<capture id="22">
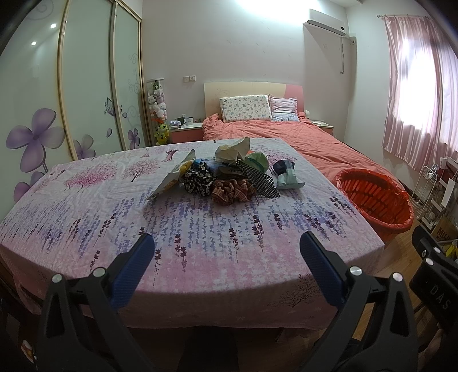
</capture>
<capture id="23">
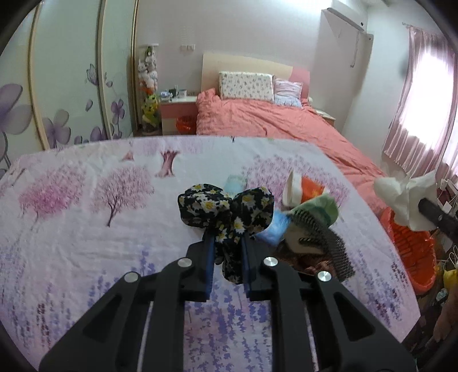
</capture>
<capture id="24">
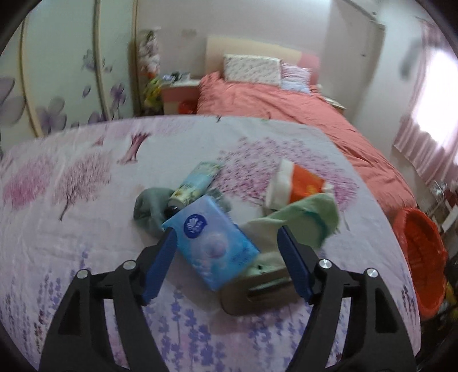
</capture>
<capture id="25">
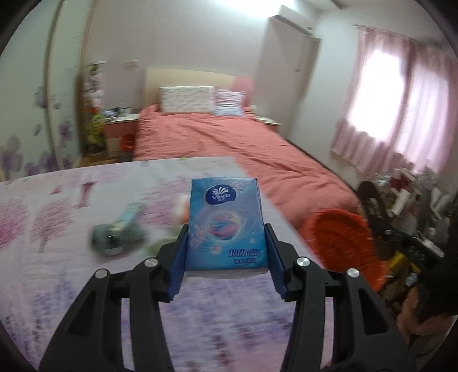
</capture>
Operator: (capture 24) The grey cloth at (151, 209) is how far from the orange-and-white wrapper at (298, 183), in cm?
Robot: 15.9 cm.
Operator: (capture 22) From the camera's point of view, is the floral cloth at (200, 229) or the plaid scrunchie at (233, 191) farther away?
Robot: The plaid scrunchie.
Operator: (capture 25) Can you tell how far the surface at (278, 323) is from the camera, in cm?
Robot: 18.2 cm.
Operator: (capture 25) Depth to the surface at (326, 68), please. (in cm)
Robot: 207.2 cm.
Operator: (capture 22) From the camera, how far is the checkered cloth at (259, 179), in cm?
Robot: 36.0 cm.
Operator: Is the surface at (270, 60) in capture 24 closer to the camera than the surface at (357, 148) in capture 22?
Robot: Yes.
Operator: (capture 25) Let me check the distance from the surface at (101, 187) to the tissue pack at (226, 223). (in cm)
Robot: 37.2 cm.
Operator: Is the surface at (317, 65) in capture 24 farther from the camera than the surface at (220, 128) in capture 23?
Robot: Yes.
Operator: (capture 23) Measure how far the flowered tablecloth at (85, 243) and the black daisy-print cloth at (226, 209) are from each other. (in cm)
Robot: 22.6 cm.
